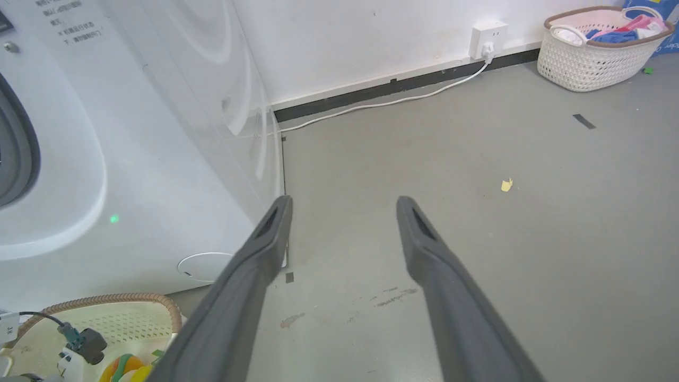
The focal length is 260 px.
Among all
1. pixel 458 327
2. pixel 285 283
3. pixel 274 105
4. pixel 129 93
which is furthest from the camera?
pixel 274 105

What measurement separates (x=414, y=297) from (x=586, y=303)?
29.5 centimetres

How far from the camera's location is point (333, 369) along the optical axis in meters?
0.43

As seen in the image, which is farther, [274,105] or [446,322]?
[274,105]

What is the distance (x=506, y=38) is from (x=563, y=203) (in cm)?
57.4

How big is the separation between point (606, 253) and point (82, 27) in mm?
803

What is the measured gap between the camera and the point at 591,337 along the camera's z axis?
0.40 meters

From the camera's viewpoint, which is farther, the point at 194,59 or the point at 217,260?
the point at 217,260

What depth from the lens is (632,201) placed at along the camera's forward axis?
0.54m

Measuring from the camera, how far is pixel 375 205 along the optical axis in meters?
0.62

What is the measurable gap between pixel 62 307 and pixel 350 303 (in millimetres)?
476

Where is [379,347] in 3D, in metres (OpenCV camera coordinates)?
(0.068, 0.242, 0.444)

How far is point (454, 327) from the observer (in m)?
0.07

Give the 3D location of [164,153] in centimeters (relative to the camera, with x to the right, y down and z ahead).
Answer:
(-19.1, -5.9, 27.9)

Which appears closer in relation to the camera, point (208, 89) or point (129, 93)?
point (129, 93)

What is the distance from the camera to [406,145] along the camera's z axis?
2.376 feet

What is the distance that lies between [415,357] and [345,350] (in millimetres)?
117

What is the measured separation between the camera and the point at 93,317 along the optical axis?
0.42 meters

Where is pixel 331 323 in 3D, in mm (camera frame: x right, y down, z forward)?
(-15, 216, 481)

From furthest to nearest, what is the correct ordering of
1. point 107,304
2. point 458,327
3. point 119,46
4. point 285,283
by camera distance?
point 285,283, point 107,304, point 119,46, point 458,327

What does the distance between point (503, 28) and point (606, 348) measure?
0.84 metres

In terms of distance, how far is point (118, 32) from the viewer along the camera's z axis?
7.73 inches

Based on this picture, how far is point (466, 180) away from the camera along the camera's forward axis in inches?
24.87
